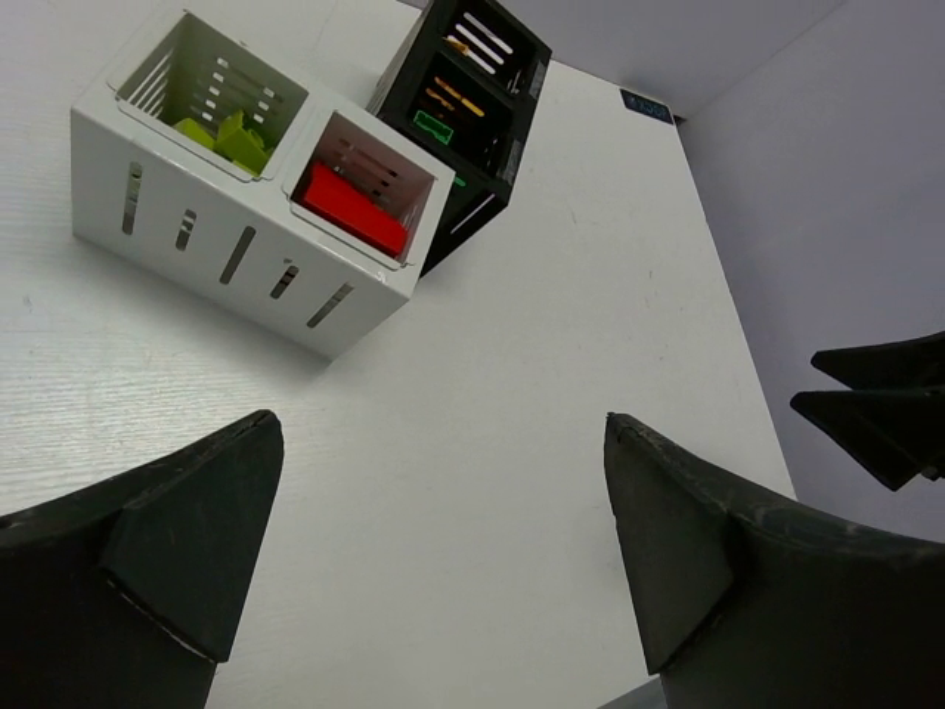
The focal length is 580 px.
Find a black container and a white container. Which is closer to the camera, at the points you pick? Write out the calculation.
Black container: pixel (461, 84), depth ≈ 43.2 cm
White container: pixel (158, 200), depth ≈ 31.2 cm
Comparison: 31.2 < 43.2
Answer: white container
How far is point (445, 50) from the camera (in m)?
0.418
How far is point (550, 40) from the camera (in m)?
0.704
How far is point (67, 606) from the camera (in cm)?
6.9
